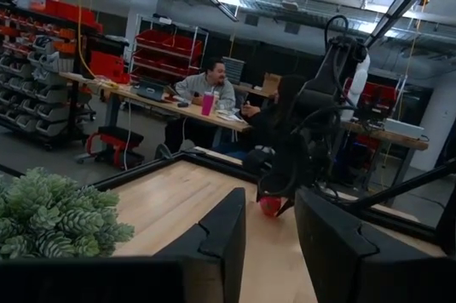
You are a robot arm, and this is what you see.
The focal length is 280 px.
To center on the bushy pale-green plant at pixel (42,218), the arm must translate left.
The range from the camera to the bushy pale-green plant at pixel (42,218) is 22.3 cm.
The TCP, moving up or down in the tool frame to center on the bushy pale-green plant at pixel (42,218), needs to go 6.9 cm down.
